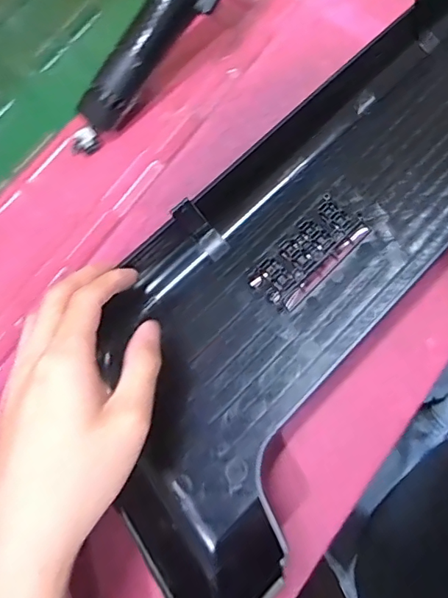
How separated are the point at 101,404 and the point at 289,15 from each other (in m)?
0.329

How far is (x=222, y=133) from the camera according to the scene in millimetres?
370

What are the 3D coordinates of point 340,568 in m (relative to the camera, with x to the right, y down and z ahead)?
(0.127, 0.263, 0.568)

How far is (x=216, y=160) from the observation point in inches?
14.44

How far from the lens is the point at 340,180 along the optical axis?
1.086ft

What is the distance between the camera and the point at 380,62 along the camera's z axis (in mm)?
340

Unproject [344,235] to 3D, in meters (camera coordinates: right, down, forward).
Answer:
(0.083, -0.046, 0.322)

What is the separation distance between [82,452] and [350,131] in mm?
264

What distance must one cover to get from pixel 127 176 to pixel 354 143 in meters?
0.178

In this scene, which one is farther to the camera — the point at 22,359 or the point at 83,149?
the point at 83,149

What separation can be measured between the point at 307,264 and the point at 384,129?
0.401 ft

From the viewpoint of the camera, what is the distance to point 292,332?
0.321 meters

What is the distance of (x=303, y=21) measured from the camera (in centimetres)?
36.7

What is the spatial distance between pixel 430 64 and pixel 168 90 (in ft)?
0.712

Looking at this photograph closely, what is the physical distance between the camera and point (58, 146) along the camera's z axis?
394 millimetres

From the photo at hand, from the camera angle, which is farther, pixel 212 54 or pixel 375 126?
pixel 212 54

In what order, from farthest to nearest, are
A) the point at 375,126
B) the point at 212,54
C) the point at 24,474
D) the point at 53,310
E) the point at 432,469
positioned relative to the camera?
1. the point at 432,469
2. the point at 212,54
3. the point at 375,126
4. the point at 53,310
5. the point at 24,474

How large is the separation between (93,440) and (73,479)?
0.054 feet

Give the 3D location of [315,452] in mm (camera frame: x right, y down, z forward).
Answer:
(60, 88, 325)

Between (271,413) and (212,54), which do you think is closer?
(271,413)

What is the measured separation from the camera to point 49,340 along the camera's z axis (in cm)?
27.8

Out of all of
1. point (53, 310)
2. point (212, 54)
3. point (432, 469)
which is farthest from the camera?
point (432, 469)

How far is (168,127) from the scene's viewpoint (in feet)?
1.239
